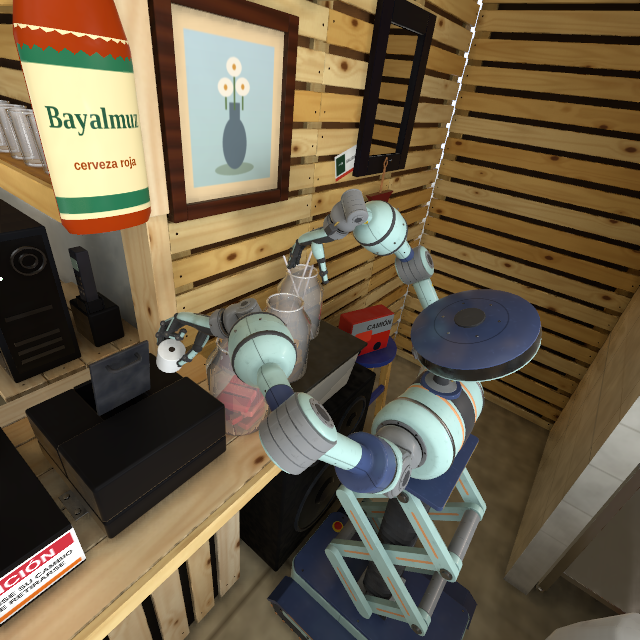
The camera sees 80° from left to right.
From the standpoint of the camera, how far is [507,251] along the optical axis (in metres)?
2.26

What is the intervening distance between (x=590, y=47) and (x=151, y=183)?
2054 mm

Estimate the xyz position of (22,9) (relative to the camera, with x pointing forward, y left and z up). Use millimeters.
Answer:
(586, 460, 480)

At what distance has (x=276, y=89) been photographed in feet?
3.63

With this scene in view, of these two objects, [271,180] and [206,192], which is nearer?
[206,192]

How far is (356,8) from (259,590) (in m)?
2.23

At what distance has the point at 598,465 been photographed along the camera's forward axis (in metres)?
1.26

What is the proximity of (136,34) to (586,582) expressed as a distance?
91.21 inches

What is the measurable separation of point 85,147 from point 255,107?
1.727ft

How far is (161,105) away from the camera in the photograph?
33.78 inches

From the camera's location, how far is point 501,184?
2.15 meters

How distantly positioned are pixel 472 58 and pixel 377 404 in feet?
6.35

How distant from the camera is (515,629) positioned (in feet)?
5.05

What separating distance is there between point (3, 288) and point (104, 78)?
612 mm

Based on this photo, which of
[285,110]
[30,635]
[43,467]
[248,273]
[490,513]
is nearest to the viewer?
[30,635]

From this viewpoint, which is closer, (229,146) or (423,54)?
(229,146)

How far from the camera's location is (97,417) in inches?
32.56

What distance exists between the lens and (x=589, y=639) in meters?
0.93

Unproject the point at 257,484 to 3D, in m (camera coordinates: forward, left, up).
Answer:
(0.906, 0.149, -0.393)

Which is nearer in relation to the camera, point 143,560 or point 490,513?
point 143,560

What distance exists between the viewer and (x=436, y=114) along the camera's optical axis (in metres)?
2.02

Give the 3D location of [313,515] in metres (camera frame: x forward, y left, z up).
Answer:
(1.702, 0.029, -0.878)

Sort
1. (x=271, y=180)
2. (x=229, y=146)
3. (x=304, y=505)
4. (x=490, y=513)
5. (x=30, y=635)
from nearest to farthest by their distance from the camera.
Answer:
(x=30, y=635), (x=229, y=146), (x=271, y=180), (x=304, y=505), (x=490, y=513)
